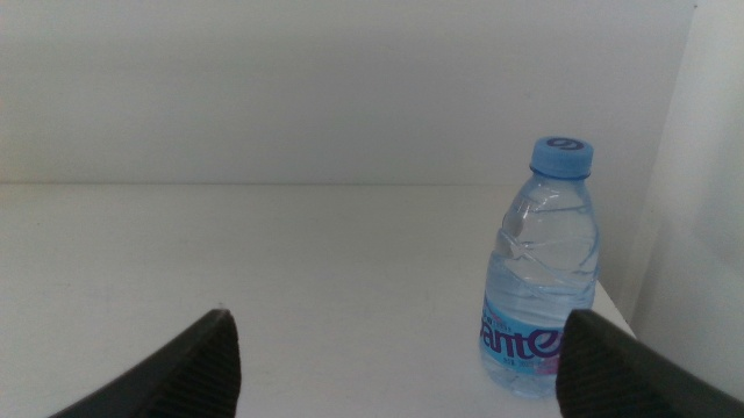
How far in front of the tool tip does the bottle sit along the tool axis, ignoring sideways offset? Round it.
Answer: Looks like 7in.
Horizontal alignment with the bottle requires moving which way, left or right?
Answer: Right.
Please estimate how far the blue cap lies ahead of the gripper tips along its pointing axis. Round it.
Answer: That'd be 7in.
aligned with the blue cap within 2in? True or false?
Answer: false
